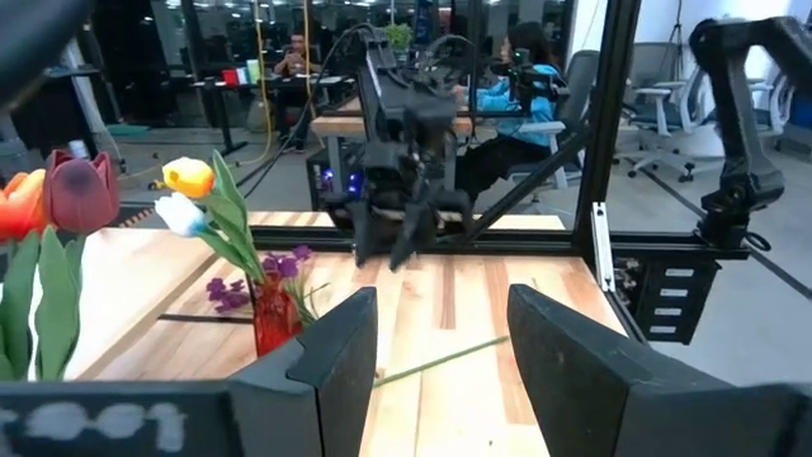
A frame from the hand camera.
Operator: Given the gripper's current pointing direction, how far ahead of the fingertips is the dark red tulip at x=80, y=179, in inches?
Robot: about 5.4 in
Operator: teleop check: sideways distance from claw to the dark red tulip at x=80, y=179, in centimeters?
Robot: left: 20.3 cm
